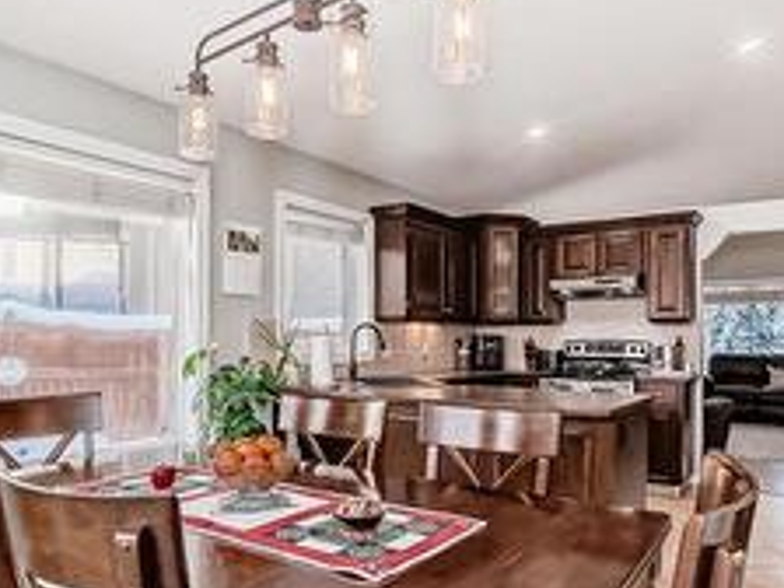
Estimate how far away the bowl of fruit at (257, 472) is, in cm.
177.9
